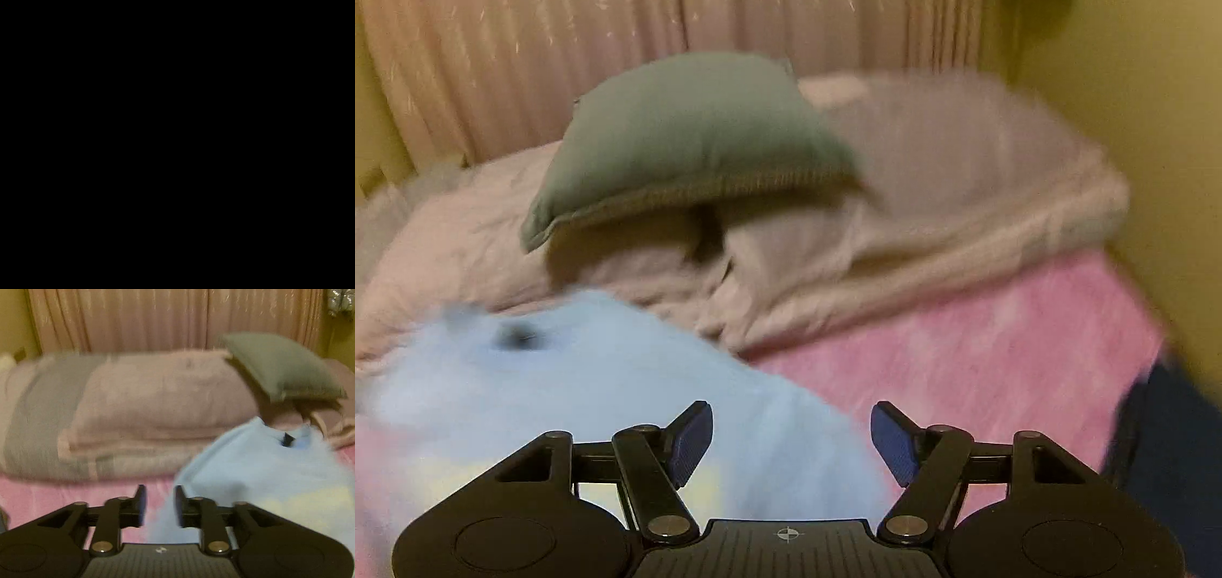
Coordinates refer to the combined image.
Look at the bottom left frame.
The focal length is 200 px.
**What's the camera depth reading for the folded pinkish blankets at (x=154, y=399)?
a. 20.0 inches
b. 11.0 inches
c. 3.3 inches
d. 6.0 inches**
a.

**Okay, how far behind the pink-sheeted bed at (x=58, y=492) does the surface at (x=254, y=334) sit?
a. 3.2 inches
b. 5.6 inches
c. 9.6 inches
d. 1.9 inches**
b.

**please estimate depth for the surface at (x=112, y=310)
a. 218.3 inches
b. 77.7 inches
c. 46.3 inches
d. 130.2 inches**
c.

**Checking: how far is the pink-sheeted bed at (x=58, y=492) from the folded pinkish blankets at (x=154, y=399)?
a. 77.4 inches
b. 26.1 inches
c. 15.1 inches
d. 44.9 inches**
c.

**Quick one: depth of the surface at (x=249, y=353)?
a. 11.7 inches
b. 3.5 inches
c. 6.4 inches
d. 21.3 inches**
d.

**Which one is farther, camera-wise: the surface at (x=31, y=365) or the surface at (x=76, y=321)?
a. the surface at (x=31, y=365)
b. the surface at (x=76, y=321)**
b.

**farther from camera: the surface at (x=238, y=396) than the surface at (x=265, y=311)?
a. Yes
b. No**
b.

